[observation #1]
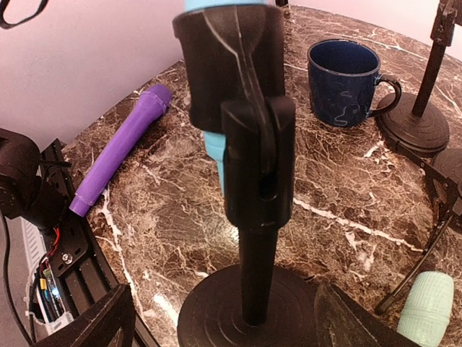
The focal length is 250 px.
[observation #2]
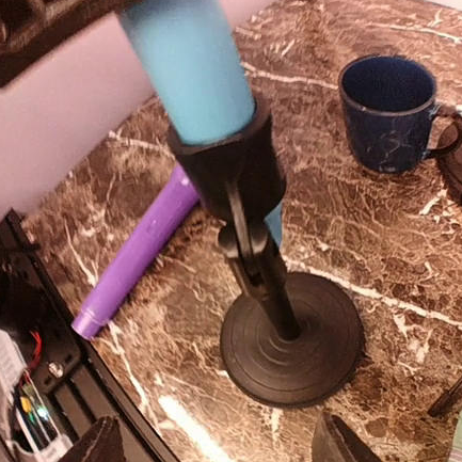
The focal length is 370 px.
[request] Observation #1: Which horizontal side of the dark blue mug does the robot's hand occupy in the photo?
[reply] Left.
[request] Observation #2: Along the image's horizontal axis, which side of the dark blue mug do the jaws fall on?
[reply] Left.
